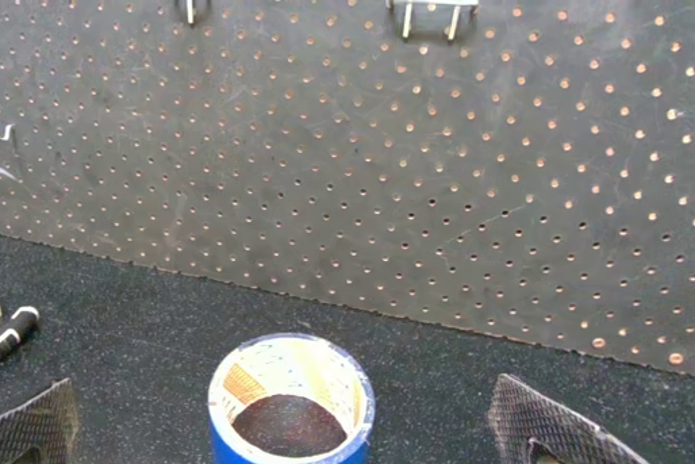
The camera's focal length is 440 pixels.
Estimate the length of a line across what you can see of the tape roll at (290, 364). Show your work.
Actual size ≈ 8.6 cm
Edges: (208, 409), (373, 409)
Size in the image = 373 - 208 = 165 px
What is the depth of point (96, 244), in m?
0.429
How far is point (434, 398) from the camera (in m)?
0.301
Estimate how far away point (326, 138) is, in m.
0.330
